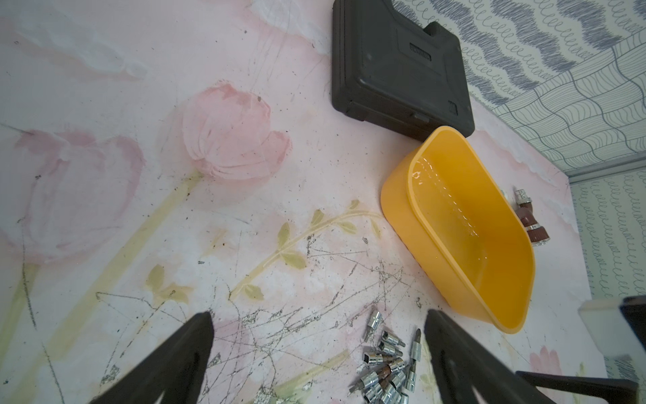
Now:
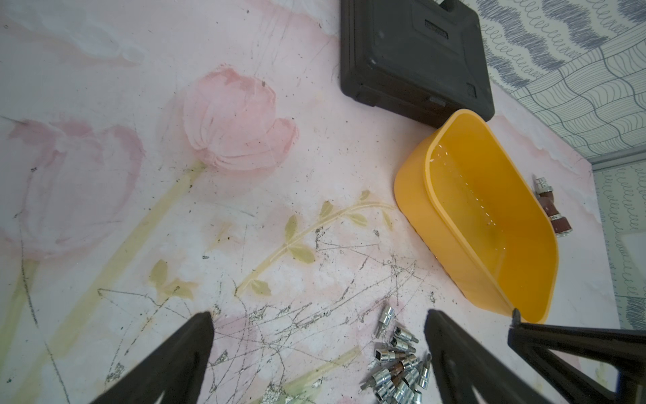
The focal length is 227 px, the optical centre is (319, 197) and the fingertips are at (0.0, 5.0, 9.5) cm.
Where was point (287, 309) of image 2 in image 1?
[279, 313]
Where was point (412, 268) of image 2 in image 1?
[399, 274]
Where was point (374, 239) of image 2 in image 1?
[363, 246]
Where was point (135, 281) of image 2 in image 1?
[132, 285]
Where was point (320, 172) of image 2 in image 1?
[312, 182]
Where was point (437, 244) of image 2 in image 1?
[420, 253]
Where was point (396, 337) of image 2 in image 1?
[383, 341]
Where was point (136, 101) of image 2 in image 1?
[137, 113]
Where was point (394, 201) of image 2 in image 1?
[381, 211]
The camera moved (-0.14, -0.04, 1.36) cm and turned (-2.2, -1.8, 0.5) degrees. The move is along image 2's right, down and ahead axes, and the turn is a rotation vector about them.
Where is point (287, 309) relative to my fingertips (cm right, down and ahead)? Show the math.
Same point in image 1: (279, 313)
Lens distortion: small
With the camera's turn undone = (279, 313) rotated by (2.2, 1.8, -0.5) degrees = (288, 302)
Parallax in y = 302 - 309 = -7 px, too small to triangulate
Depth ≈ 21.3 cm
Right of the camera ≈ -3.0 cm
Down from the camera ≈ 9.8 cm
From the fingertips = (right, down, depth) - fingertips = (-3.0, 9.8, 21.3) - (0.0, 5.0, 9.5) = (-3.0, 4.8, 11.8) cm
Between the fingers? no
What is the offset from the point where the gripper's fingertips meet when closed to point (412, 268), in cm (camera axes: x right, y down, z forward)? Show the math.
Same point in image 1: (399, 274)
Lens distortion: small
With the camera's turn undone = (399, 274) rotated by (2.2, 1.8, -0.5) degrees = (407, 265)
Parallax in x = 407 - 412 = -5 px, too small to triangulate
Depth ≈ 28.7 cm
Right of the camera ≈ 11.9 cm
Down from the camera ≈ 8.5 cm
From the fingertips = (right, down, depth) - fingertips = (11.9, 8.5, 28.7) - (0.0, 5.0, 9.5) = (11.9, 3.5, 19.2) cm
Between the fingers? no
